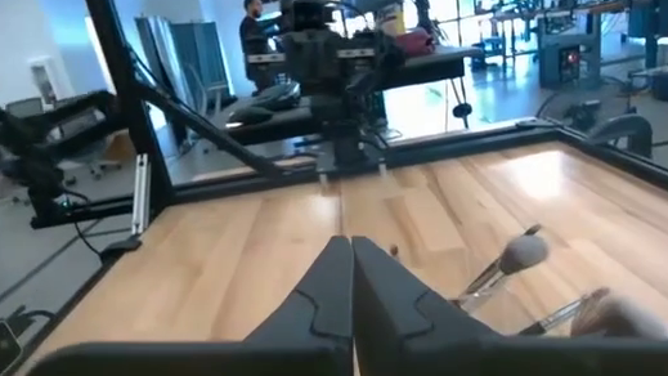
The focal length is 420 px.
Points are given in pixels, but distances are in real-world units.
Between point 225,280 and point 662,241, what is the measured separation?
455 millimetres

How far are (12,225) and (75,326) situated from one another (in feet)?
13.507

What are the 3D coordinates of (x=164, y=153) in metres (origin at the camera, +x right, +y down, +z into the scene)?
(-0.317, -0.064, 0.762)

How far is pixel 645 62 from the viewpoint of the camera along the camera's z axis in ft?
12.741

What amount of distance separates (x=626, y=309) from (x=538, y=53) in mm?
4666

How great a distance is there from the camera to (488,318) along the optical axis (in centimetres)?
35.9

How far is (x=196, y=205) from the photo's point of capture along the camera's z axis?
0.756 m

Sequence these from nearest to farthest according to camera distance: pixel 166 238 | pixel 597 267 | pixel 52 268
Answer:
pixel 597 267 < pixel 166 238 < pixel 52 268

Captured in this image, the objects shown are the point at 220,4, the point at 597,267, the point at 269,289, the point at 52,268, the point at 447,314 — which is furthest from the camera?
the point at 220,4

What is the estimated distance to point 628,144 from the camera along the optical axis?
2.140 feet

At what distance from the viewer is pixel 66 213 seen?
0.789 metres

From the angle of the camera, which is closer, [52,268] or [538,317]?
[538,317]

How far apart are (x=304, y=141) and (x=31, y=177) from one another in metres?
0.559

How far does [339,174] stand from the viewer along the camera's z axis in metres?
0.756

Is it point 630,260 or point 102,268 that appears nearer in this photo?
point 630,260

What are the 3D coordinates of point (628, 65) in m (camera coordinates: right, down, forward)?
(2.685, -1.124, 3.931)

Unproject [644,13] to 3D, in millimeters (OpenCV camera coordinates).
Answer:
(2775, -1566, 3866)

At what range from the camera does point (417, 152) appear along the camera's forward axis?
0.757 m

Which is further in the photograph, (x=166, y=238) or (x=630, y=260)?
(x=166, y=238)

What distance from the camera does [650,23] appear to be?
3.854 m

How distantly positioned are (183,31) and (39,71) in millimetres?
1646

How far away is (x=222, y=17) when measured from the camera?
16.155 feet

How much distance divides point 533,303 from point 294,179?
1.570 ft
